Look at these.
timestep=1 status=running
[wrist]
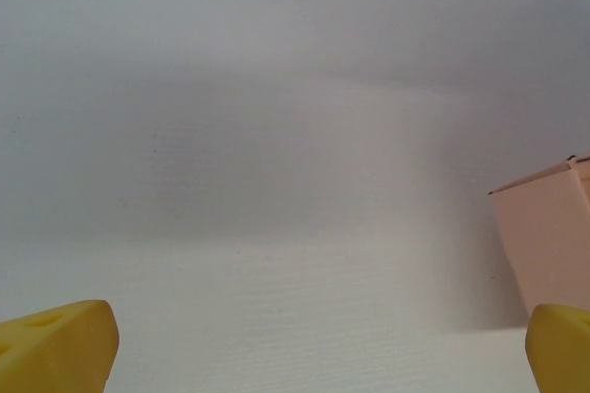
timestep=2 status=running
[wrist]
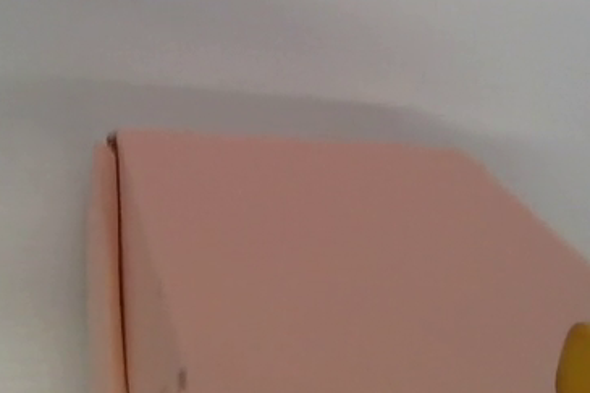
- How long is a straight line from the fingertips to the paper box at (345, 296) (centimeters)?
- Roughly 8.6 centimetres
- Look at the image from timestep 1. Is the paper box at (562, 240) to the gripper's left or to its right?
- Right
